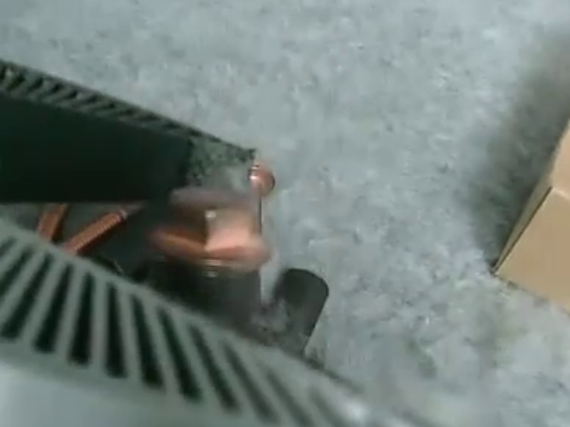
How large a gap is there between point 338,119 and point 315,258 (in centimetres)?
8.3

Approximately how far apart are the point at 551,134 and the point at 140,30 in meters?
0.204

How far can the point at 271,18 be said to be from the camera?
354 mm

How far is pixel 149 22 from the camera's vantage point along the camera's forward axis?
1.107 ft

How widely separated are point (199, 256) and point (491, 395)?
154mm

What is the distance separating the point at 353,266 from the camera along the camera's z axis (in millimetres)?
254

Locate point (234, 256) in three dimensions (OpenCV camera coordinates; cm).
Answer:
(-0.8, 0.7, 10.9)

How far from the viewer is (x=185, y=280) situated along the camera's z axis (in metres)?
0.108

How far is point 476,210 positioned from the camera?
28.2cm

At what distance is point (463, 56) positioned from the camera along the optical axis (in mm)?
354

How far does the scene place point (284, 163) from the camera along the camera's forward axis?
28.5cm

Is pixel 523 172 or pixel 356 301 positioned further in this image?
pixel 523 172

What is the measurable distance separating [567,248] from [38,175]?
7.25 inches

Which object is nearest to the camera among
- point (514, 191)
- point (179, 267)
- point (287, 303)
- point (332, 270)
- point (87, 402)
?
point (87, 402)

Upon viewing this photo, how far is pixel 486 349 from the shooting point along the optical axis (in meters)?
0.238

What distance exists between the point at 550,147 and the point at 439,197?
0.067 m

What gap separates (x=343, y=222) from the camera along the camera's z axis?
0.878 feet

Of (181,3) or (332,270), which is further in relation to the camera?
(181,3)

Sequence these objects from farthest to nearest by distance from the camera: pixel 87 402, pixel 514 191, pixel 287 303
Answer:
1. pixel 514 191
2. pixel 287 303
3. pixel 87 402

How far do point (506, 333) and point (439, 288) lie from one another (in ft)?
0.090

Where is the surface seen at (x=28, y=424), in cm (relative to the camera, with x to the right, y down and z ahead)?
(-2.2, 1.8, 5.6)

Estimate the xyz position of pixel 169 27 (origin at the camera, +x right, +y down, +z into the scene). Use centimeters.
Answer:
(-5.9, -9.5, 33.7)

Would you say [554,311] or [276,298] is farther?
[554,311]
